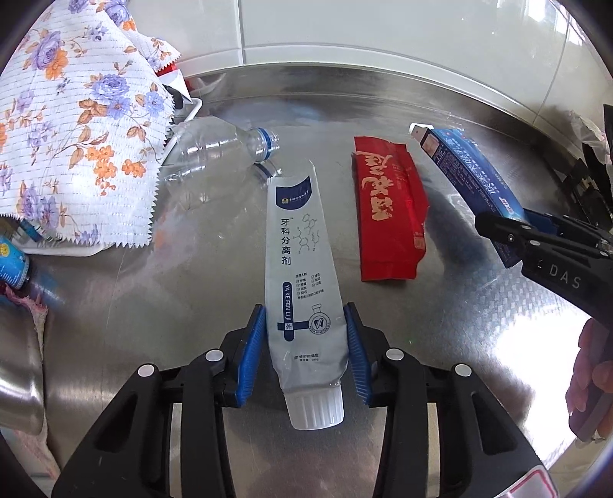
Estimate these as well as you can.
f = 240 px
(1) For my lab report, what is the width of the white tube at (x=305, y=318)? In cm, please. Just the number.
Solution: 3.9
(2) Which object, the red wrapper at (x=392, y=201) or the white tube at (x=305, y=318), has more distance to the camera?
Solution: red wrapper
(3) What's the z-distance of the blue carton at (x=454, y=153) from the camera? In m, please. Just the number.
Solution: 0.149
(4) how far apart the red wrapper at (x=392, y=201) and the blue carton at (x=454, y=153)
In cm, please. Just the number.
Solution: 7.2
